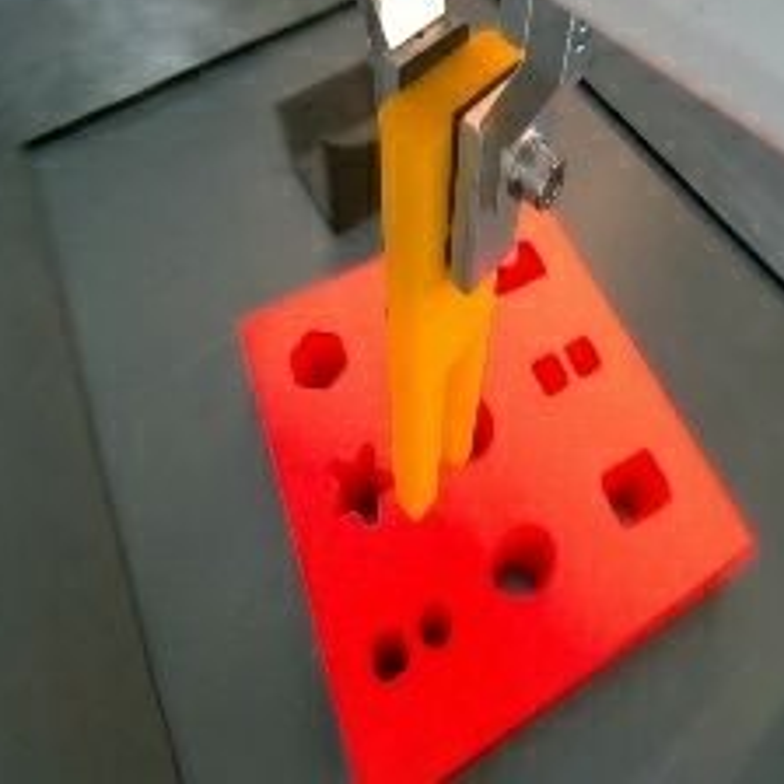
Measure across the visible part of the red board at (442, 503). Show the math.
Actual size ≈ 22.6 cm
Edges: (303, 565), (668, 405)
Apparent size = √((668 − 303)² + (565 − 405)²) = 399 px
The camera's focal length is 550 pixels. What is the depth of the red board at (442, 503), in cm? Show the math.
Distance from the camera = focal length × actual size ÷ apparent size = 550 × 22.6 ÷ 399 = 31.2 cm
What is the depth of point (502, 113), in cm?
10.9
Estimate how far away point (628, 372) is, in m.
0.34
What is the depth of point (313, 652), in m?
0.32
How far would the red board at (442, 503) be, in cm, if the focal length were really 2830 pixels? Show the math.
Distance from the camera = focal length × actual size ÷ apparent size = 2830 × 22.6 ÷ 399 = 160.3 cm
